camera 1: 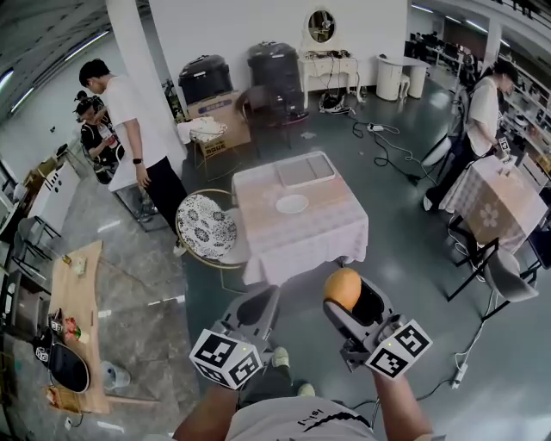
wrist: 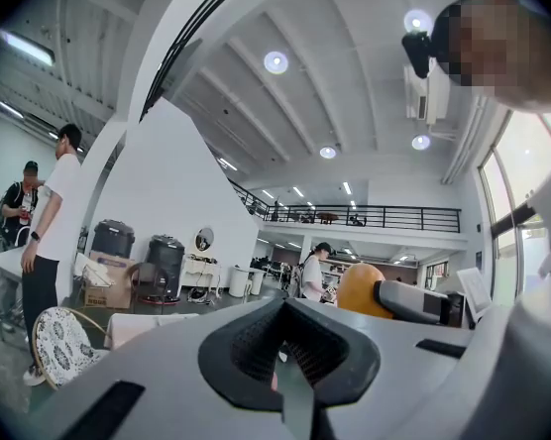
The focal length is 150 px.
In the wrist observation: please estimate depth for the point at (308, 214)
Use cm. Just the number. 640
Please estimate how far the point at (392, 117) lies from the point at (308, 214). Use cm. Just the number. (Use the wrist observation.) 476
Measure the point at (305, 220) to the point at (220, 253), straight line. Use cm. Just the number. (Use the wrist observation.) 416
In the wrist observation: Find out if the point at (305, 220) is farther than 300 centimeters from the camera yes
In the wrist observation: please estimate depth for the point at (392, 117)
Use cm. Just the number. 345
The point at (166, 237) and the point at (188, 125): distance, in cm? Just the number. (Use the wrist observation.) 240
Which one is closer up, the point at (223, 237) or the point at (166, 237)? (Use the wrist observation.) point at (166, 237)
